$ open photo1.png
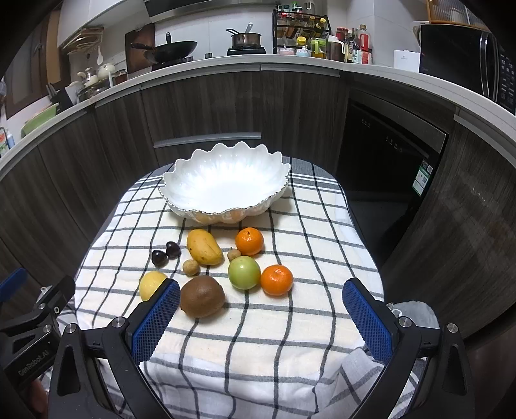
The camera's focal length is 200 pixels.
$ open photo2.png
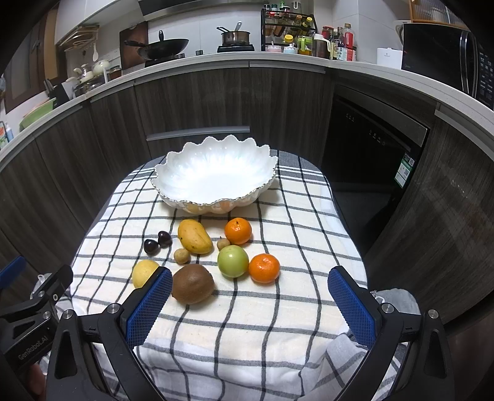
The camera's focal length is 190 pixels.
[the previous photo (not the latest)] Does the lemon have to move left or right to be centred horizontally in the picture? Right.
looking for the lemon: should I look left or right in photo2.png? Left.
